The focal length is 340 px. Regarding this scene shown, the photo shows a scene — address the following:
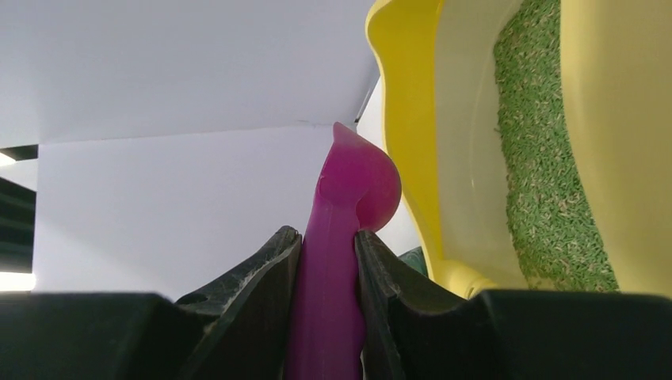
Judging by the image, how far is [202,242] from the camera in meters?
0.99

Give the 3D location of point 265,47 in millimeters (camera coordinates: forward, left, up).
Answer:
(725, 145, 301)

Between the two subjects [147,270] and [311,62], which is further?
[147,270]

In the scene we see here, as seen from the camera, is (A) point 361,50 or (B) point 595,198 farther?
(A) point 361,50

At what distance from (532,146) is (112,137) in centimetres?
111.5

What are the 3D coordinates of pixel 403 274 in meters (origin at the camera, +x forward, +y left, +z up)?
(0.087, -0.018, -0.022)

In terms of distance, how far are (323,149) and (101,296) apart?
43.44 inches

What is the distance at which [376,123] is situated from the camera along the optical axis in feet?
2.80

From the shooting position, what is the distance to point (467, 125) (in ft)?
1.23

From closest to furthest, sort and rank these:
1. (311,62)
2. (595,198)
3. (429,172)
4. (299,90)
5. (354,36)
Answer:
(595,198)
(429,172)
(354,36)
(311,62)
(299,90)

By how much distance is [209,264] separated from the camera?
976mm

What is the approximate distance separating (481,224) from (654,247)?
0.859 feet

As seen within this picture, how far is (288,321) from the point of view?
0.313 ft

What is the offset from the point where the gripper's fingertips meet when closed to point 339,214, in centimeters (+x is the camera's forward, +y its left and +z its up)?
(-1.0, -0.5, 0.8)

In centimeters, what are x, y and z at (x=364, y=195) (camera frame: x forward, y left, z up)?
(16.3, -1.5, -0.4)

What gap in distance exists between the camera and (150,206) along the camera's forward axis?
1.00 meters

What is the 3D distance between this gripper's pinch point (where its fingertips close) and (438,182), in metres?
0.26

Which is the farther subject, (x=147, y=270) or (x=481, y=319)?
(x=147, y=270)

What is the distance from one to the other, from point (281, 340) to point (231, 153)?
3.422 ft

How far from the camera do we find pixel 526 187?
32.9cm

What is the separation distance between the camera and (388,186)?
17.1 centimetres

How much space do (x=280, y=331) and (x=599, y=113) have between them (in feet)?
0.42

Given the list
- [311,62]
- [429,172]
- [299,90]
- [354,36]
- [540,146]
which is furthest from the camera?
[299,90]

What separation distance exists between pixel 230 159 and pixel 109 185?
353 millimetres

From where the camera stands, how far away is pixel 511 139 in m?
0.35

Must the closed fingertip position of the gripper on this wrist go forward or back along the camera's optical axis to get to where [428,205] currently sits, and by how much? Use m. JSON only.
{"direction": "forward", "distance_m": 0.220}

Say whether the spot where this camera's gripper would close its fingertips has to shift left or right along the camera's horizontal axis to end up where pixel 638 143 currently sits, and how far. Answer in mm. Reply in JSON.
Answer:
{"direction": "right", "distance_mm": 108}
